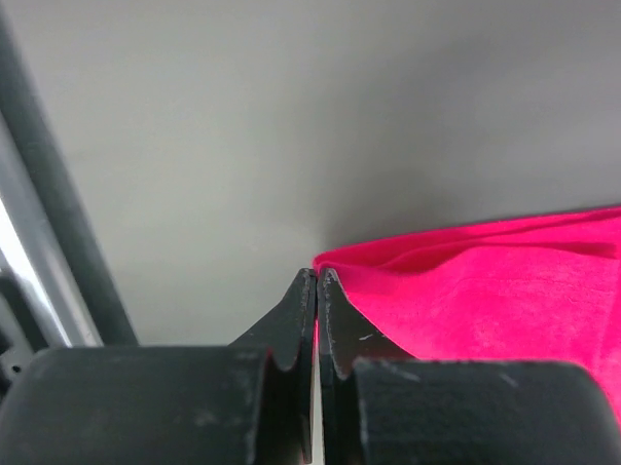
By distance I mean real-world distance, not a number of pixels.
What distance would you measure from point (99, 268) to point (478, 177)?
0.574 ft

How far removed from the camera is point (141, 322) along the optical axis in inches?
7.91

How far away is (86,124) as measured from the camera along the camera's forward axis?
0.534ft

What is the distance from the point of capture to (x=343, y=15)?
0.136 m

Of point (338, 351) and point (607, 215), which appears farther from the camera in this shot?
point (607, 215)

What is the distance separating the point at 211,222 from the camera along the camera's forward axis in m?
0.174

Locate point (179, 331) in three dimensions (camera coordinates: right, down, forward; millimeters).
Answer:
(-65, 49, 200)

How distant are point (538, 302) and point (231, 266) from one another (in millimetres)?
129

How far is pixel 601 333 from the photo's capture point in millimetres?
158

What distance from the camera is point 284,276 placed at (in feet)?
0.591

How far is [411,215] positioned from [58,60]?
0.151 m

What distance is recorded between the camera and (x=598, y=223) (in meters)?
0.149

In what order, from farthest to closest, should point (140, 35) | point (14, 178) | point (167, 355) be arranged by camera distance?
point (14, 178) > point (140, 35) > point (167, 355)

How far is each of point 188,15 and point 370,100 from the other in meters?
0.072

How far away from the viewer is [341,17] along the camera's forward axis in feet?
0.447

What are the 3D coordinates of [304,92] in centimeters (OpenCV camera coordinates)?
(-0.2, -5.2, 14.8)

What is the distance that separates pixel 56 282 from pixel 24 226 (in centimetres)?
3.1

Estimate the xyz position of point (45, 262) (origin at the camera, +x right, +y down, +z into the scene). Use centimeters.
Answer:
(-12.9, 1.5, 19.6)

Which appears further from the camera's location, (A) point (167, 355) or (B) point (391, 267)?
(B) point (391, 267)

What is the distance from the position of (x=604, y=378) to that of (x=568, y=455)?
0.588 ft

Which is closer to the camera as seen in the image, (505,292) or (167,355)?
(167,355)

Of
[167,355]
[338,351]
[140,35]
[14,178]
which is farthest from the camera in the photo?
[14,178]

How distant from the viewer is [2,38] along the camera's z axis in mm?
155
